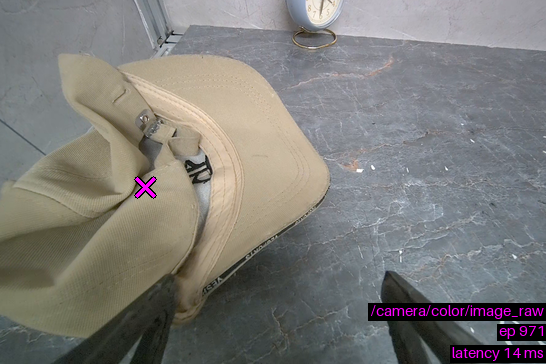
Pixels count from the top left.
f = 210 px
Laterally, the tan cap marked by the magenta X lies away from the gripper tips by 3.6 in to the left.
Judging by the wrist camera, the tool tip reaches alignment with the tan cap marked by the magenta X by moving up.
